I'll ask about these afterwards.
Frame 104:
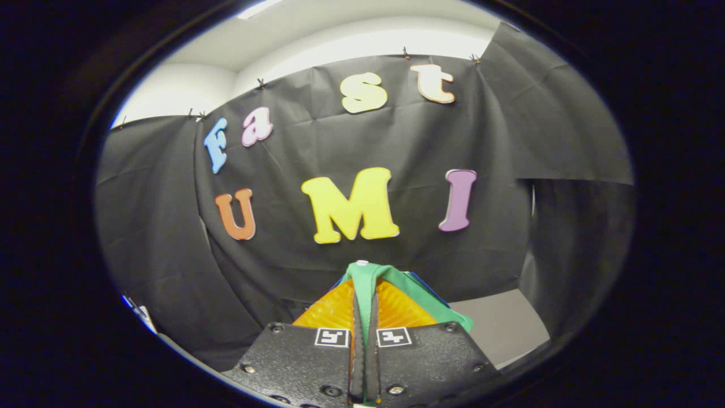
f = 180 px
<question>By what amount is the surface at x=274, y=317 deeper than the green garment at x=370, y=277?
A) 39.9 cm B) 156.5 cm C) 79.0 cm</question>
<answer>C) 79.0 cm</answer>
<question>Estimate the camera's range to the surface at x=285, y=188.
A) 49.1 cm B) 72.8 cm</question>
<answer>B) 72.8 cm</answer>
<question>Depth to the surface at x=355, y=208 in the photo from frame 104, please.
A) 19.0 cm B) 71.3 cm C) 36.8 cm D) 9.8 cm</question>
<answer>B) 71.3 cm</answer>
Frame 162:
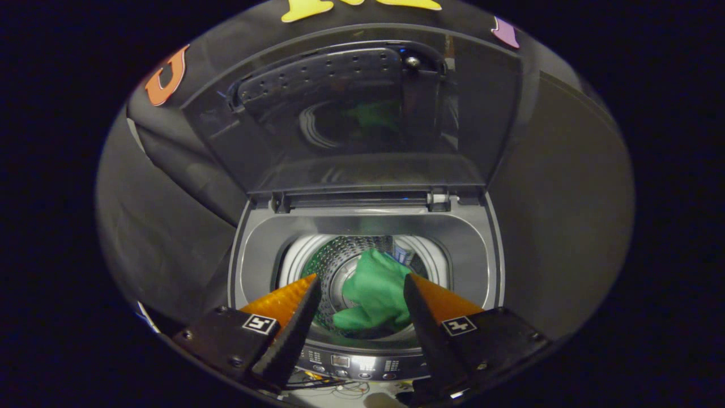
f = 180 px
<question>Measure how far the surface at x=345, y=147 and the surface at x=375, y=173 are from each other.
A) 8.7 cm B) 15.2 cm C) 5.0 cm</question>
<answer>C) 5.0 cm</answer>
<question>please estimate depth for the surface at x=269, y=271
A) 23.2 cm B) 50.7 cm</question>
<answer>A) 23.2 cm</answer>
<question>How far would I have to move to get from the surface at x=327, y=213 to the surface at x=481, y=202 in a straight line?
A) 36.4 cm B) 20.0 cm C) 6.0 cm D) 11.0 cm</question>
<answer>B) 20.0 cm</answer>
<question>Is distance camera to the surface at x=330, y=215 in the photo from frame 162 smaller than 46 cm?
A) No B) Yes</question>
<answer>B) Yes</answer>
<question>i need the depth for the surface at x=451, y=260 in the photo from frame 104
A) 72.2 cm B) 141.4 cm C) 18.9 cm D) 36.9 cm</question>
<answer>A) 72.2 cm</answer>
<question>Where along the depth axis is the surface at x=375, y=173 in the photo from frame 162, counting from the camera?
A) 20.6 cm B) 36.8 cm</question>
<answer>A) 20.6 cm</answer>
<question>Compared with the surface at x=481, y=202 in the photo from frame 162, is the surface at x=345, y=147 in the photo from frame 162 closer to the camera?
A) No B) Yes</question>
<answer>B) Yes</answer>
